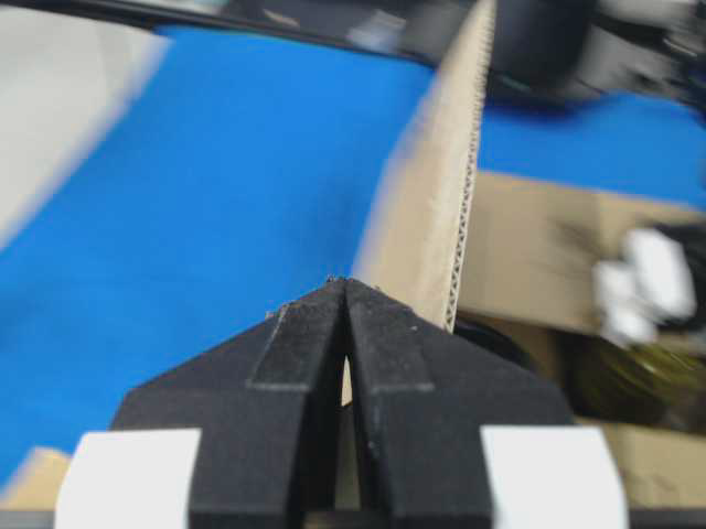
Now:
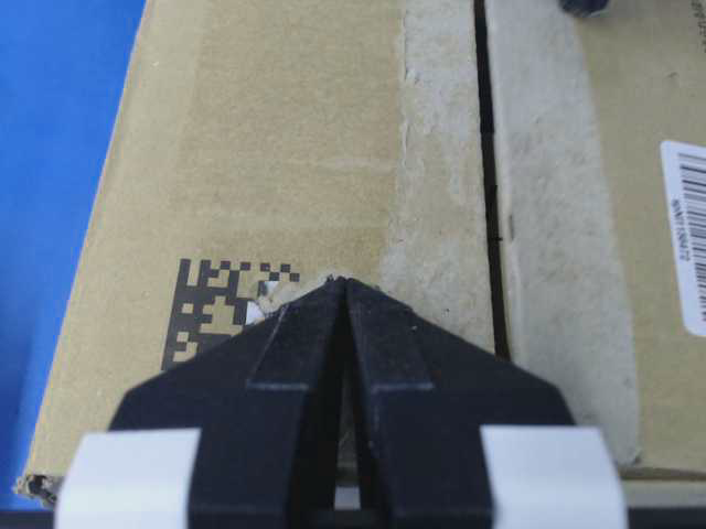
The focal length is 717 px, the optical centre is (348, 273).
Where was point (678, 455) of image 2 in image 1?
out of view
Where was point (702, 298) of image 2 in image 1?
out of view
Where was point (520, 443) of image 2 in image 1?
on the gripper
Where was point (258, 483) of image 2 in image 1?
on the gripper
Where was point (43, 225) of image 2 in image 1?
hidden
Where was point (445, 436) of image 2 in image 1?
on the gripper
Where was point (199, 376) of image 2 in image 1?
on the gripper
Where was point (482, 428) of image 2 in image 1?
on the gripper
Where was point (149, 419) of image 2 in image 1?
on the gripper
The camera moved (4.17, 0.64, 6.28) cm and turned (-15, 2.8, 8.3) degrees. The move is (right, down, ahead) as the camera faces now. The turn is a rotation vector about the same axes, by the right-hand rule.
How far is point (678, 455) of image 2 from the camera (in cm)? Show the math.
In image 1: out of view, so can't triangulate
Estimated depth ≈ 15.7 cm
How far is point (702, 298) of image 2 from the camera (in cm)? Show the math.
In image 1: out of view, so can't triangulate
Estimated depth ≈ 17.5 cm
